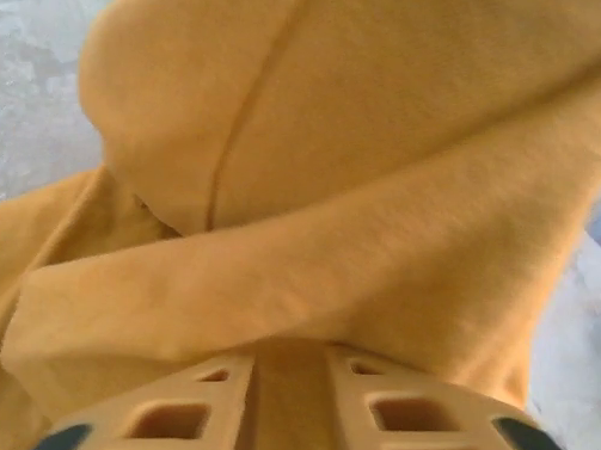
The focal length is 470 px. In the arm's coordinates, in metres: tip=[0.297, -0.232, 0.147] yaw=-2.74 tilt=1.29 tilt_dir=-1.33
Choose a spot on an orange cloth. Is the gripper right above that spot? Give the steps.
Orange cloth: at (427, 199)
Spot straight below the gripper: (287, 367)
Gap right in the picture ~ -0.006 m (measured parallel to the ground, though from here the point appears right of the landing spot)
Gap up in the picture ~ 0.002 m
Picture right, in the arm's axes = (cos(yaw), sin(yaw)) = (cos(-2.74), sin(-2.74)) = (-0.920, -0.391)
Picture up, in the arm's axes = (-sin(yaw), cos(yaw)) = (0.391, -0.920)
Move = gap right * picture right + gap up * picture up = -0.006 * (-0.920, -0.391) + 0.002 * (0.391, -0.920) = (0.006, 0.001) m
Target = tip + move = (0.297, -0.232) + (0.006, 0.001) = (0.303, -0.231) m
Length of the move = sqrt(0.006**2 + 0.001**2) = 0.006 m
Lined up (within 0.02 m)? 0.006 < 0.02, so yes
